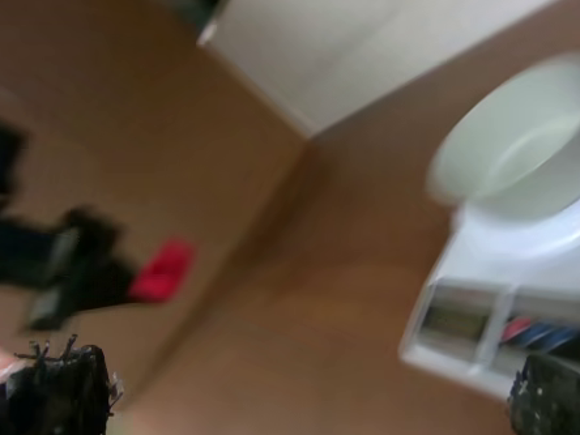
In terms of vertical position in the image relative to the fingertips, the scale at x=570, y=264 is further up.
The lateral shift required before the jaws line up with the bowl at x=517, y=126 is 15 cm to the right.
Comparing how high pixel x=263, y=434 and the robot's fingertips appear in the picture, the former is lower.
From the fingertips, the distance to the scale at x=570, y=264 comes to 21 cm.
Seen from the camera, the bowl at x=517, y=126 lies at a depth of 33 cm.
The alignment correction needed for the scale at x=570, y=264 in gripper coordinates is 15 cm to the right and 6 cm down.
